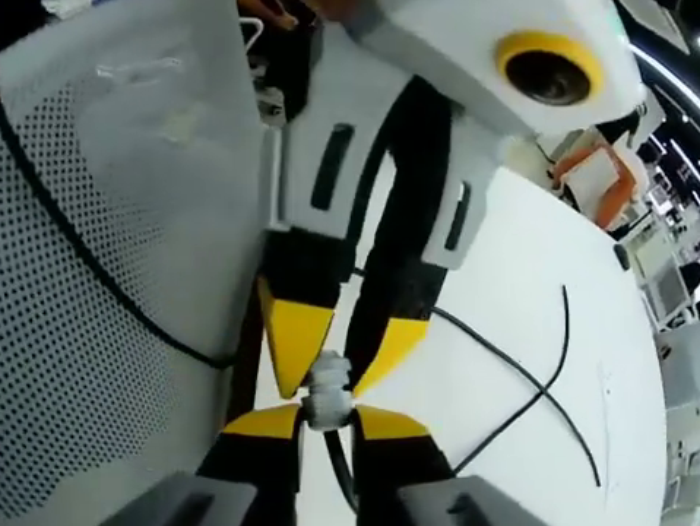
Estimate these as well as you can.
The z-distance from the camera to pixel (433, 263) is 4in.
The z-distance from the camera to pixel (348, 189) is 3in.
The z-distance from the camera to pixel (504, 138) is 4in.
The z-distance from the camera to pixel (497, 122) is 4in.
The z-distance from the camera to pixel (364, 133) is 3in.
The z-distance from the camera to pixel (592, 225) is 29in.
